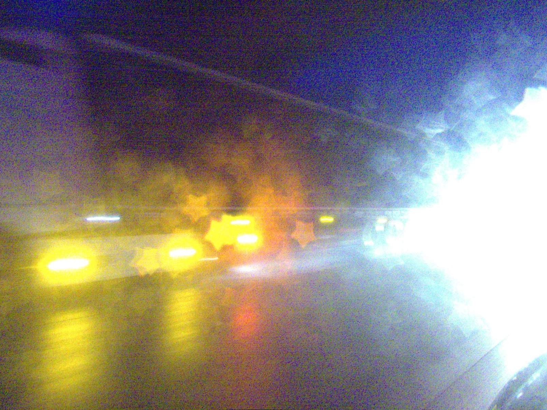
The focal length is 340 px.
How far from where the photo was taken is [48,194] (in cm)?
480

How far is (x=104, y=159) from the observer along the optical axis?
17.5ft

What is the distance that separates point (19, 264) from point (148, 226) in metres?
3.05

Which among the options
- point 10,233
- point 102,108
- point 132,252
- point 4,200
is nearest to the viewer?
point 4,200

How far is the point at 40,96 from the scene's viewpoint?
187 inches

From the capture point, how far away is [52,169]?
4.81 metres

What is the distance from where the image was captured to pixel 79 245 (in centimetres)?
506

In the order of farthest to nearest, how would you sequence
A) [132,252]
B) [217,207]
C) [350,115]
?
[217,207], [132,252], [350,115]

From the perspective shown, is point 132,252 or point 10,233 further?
point 132,252

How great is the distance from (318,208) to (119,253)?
5.01 meters

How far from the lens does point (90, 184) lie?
5.21m

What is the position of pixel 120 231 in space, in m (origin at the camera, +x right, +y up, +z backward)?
(-2.62, -0.43, -5.68)

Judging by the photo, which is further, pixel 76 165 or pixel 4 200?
pixel 76 165

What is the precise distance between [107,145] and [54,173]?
885mm

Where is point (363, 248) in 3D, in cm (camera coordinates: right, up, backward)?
(285, -133, -1095)

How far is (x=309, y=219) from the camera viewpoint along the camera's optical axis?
27.4 ft

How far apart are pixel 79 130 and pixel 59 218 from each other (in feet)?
4.37

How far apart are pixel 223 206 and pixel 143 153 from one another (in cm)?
185

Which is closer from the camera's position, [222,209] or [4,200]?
[4,200]

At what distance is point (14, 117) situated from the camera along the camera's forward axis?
450 cm

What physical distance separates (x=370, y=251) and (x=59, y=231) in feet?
27.2

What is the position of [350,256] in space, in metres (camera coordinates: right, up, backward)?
(2.08, -1.35, -9.34)

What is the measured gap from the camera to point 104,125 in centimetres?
533
